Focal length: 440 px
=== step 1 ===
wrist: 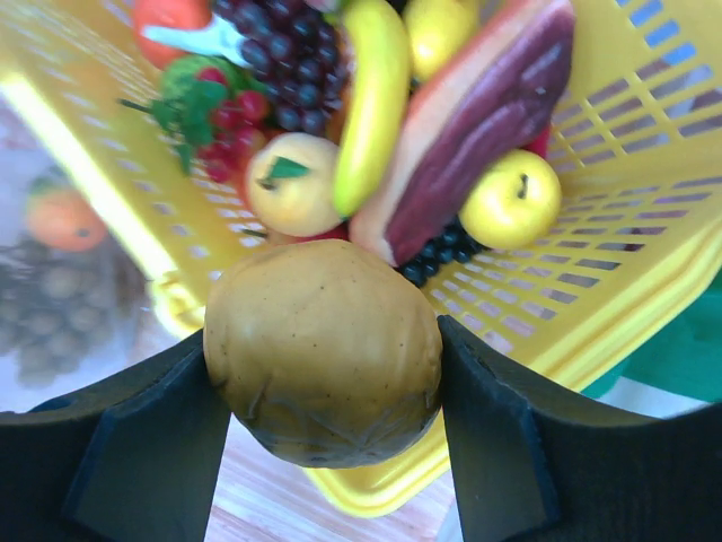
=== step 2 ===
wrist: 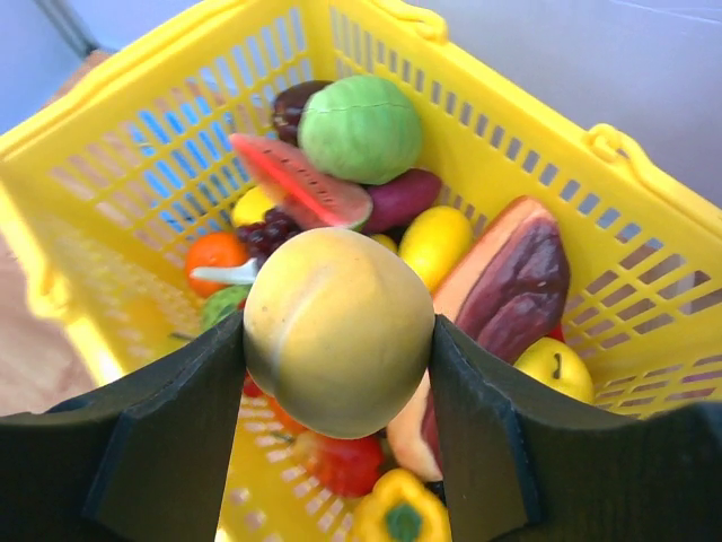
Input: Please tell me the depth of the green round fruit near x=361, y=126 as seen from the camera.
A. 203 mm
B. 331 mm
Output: B
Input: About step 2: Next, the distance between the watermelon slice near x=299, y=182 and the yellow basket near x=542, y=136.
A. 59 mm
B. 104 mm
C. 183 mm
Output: C
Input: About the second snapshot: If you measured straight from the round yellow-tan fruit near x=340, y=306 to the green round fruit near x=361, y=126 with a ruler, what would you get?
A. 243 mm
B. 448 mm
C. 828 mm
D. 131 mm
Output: A
